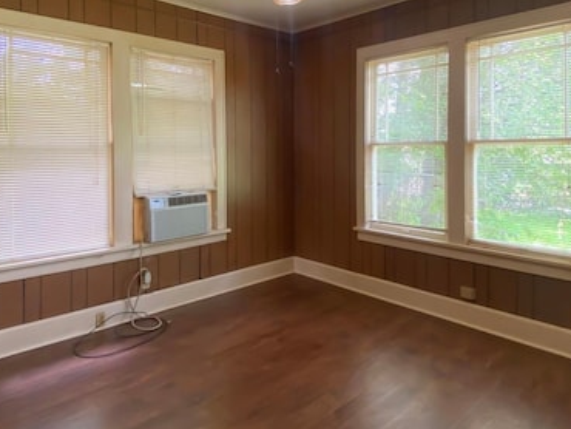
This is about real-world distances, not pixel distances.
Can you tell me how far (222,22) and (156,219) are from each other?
198 cm

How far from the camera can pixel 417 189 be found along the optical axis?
3720 mm

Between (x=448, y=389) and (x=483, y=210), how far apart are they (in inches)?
55.2

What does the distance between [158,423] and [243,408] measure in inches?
17.2

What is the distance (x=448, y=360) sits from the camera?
9.55ft

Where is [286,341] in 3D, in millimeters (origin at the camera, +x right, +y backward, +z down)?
(12, -3221, 915)

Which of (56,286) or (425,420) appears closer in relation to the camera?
(425,420)

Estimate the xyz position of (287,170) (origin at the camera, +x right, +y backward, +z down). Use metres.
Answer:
(0.03, -4.79, -0.50)

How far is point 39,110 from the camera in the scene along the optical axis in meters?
3.07

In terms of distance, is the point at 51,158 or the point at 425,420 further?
the point at 51,158

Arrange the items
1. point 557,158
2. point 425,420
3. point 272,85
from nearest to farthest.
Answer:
point 425,420 < point 557,158 < point 272,85

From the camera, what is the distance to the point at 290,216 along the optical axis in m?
4.87

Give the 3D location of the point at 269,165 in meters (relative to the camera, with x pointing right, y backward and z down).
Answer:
(-0.17, -4.62, -0.54)

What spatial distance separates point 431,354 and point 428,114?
1.88 metres

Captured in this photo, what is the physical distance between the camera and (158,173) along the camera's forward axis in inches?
148

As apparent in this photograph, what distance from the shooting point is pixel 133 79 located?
351 cm

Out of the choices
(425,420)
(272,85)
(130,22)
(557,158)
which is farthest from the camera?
(272,85)

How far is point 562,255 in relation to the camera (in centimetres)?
290

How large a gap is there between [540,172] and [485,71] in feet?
2.80

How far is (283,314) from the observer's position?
3.75 metres

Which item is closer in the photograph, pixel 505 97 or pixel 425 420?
pixel 425 420

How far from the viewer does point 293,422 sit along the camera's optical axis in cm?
229

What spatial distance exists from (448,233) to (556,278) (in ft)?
2.68
